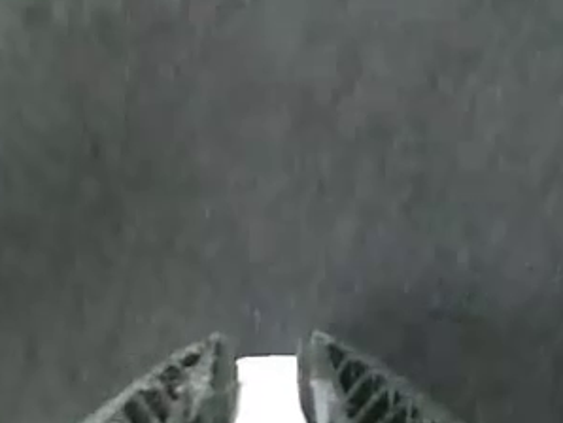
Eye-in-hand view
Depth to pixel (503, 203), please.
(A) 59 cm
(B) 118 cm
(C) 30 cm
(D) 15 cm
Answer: D
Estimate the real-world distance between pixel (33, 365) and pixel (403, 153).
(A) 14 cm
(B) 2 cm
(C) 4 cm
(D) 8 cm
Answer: D
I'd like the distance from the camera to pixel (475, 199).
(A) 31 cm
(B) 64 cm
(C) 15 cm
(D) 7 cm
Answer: C
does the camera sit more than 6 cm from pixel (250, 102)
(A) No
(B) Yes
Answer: B
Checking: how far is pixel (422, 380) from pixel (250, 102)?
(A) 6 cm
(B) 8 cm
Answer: A
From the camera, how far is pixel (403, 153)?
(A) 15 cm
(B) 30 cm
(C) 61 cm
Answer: A
